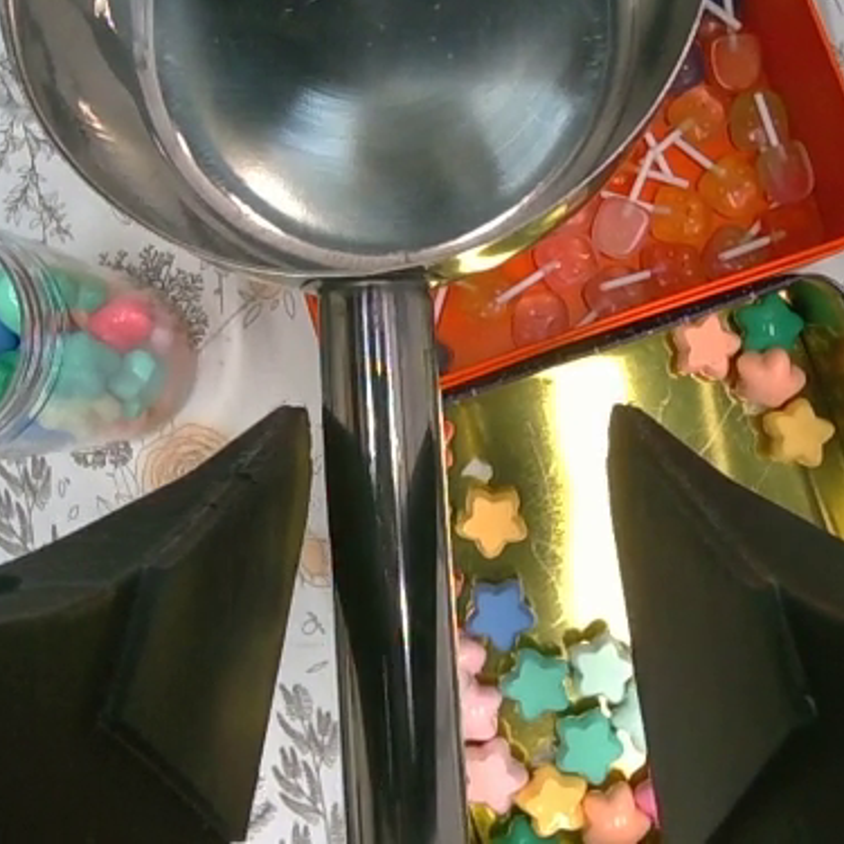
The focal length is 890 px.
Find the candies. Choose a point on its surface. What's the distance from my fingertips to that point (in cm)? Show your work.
Where the fingertips would meet: at (458, 428), depth ≈ 14.9 cm
Candies: at (568, 721), depth ≈ 29.7 cm
Forward = object depth - fingertip depth = 29.7 - 14.9 = 14.8 cm
Right of the fingertips ≈ 3.6 cm
Down from the fingertips ≈ 11.8 cm
Total distance = sqrt(forward^2 + right^2 + down^2) = sqrt(14.8^2 + 3.6^2 + 11.8^2) = 19.3 cm
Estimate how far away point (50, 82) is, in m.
0.146
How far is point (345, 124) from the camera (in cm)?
15.5
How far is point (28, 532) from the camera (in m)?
0.329
